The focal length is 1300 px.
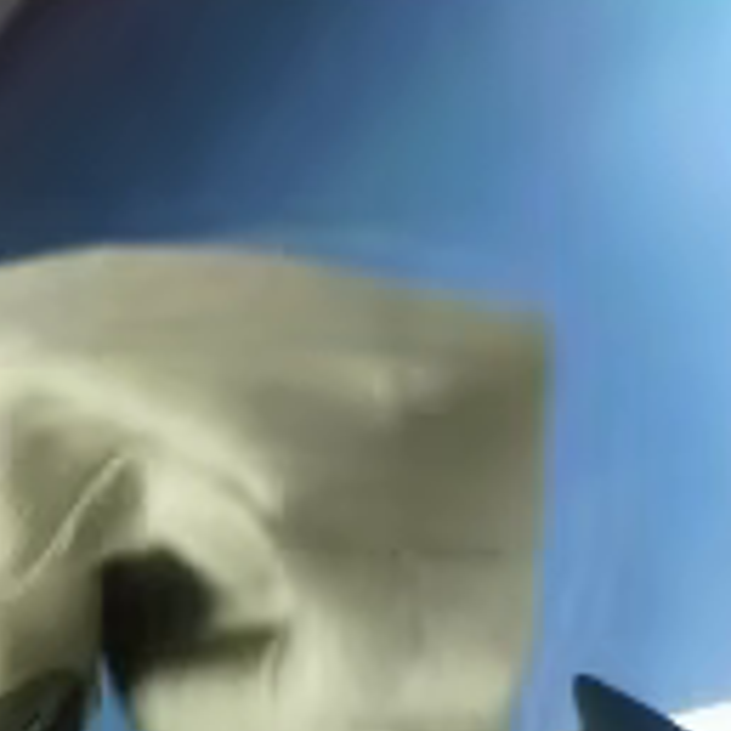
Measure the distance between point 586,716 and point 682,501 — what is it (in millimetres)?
29

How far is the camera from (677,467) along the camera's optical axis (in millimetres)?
160

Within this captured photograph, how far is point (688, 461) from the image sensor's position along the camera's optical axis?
159mm

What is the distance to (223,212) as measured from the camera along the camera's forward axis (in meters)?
0.209

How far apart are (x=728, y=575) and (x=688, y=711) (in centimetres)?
1.9

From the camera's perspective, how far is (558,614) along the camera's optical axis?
173mm

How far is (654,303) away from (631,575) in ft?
0.112

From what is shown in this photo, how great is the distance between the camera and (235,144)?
20.6 centimetres

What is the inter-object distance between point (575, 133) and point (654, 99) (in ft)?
0.036

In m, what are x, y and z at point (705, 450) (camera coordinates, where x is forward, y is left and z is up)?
(0.158, -0.041, -0.010)

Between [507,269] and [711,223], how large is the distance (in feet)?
0.095

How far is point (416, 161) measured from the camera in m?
0.184

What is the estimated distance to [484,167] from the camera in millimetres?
177

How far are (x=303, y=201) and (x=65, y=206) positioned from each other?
58 mm

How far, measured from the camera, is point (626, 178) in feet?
0.536

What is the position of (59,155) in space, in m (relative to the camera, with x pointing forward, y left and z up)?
(0.234, 0.054, 0.037)

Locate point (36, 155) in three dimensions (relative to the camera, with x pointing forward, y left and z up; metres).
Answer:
(0.239, 0.060, 0.038)

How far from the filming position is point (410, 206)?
185 mm
